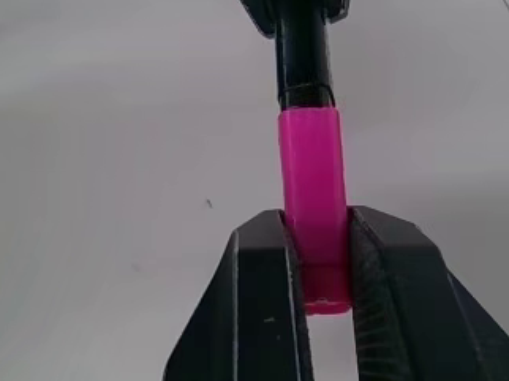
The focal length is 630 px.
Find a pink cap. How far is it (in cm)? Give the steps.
Position in the image: (310, 184)
Edges: (308, 107), (323, 314)
Size in pixels = √((323 - 308)² + (314 - 107)²) = 208 px
Physical size ≈ 3.2 cm
Depth = focal length · physical size / size in pixels = 630 · 3.2 / 208 = 9.7 cm
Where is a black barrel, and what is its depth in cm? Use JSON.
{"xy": [304, 71], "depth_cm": 10.6}
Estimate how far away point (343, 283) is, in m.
0.094
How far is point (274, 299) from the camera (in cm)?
7.0
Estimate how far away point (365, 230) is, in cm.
8.4
